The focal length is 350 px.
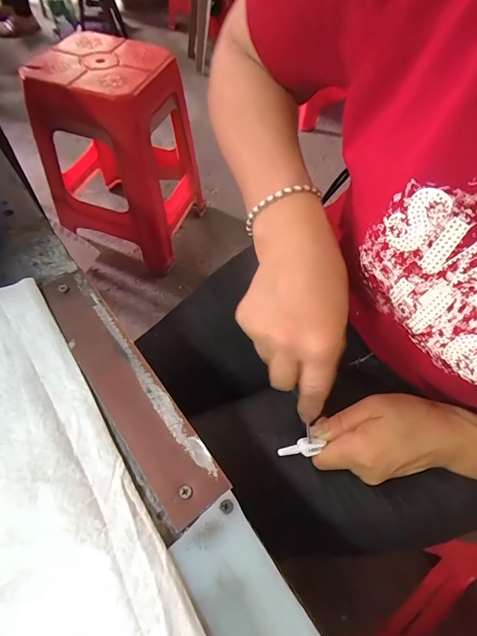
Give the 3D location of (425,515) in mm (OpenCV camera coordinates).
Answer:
(160, 169, 304)

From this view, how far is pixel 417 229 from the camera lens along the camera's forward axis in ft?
0.699

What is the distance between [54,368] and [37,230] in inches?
5.85

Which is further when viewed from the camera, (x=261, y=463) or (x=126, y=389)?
(x=261, y=463)

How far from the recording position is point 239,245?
129.8 cm

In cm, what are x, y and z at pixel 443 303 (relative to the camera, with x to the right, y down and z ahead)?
(13.0, -0.9, 22.5)

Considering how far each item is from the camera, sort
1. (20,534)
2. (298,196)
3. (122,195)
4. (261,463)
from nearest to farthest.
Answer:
(20,534) → (298,196) → (261,463) → (122,195)

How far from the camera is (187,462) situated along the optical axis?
213 millimetres

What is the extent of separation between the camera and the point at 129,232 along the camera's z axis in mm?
1087

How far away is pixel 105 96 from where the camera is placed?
31.23 inches

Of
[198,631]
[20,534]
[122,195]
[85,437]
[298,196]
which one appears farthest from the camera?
[122,195]

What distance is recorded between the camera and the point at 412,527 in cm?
30.4

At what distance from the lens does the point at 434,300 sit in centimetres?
22.6

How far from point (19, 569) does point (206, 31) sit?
2.232 meters

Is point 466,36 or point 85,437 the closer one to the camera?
point 466,36

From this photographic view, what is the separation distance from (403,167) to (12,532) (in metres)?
0.296

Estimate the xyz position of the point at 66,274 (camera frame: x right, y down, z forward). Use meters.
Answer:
(-0.141, -0.036, 0.290)

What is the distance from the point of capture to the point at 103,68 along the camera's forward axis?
0.877 meters

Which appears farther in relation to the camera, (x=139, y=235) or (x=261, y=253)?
(x=139, y=235)

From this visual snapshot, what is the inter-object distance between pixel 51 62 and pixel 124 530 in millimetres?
1111

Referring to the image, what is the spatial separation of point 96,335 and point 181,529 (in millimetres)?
141

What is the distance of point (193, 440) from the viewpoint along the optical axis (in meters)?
0.219

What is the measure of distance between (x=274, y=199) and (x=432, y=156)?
10.2cm
